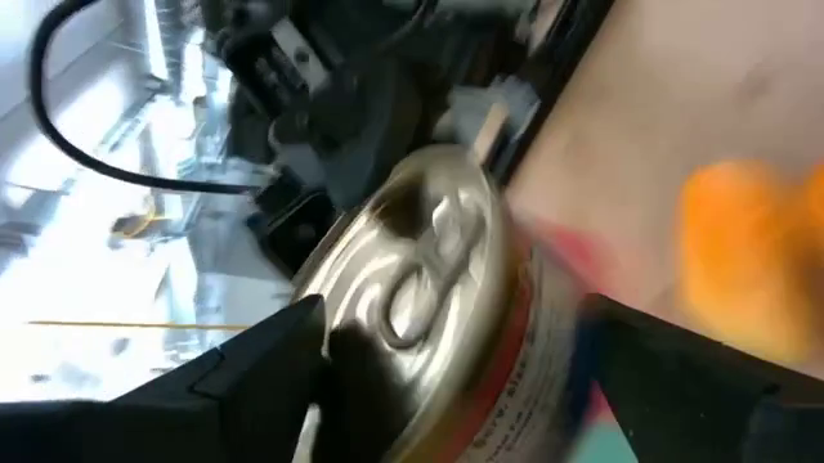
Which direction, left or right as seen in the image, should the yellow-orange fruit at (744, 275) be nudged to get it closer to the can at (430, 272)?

left

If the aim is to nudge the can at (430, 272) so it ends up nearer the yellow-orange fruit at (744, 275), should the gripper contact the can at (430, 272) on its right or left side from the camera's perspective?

left

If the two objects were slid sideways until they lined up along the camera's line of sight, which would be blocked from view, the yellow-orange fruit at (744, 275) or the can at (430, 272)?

the yellow-orange fruit

